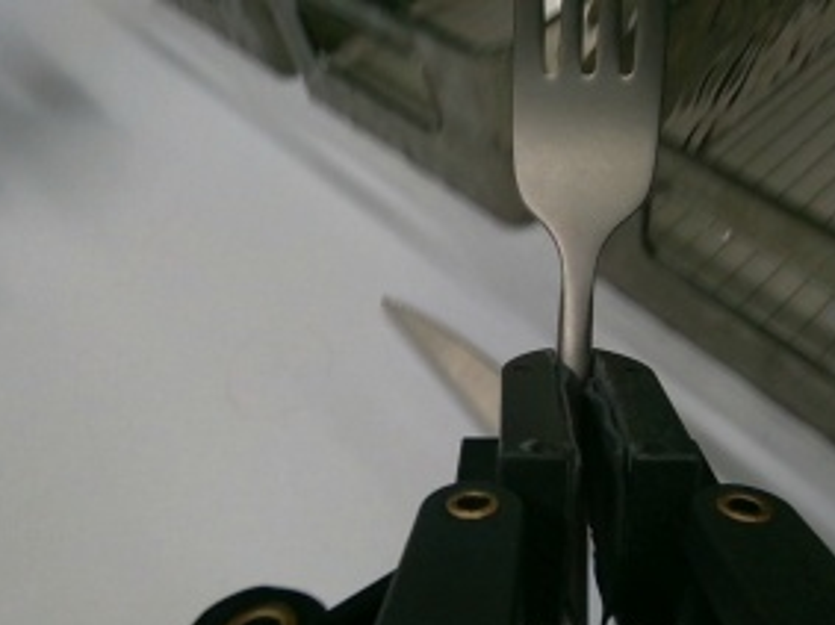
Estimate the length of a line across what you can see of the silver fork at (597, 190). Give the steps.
Physical size ~ 2.0 cm
Endpoints: (520, 190), (647, 190)
Size in the image = 647 - 520 = 127 px
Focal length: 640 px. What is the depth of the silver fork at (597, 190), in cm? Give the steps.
Distance = focal length * physical size / size in the image = 640 * 2.0 / 127 = 10.1 cm
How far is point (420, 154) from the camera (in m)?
0.259
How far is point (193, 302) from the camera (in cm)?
25.0
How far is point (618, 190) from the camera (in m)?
0.099
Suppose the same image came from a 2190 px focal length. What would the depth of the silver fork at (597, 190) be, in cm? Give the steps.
Distance = focal length * physical size / size in the image = 2190 * 2.0 / 127 = 34.5 cm
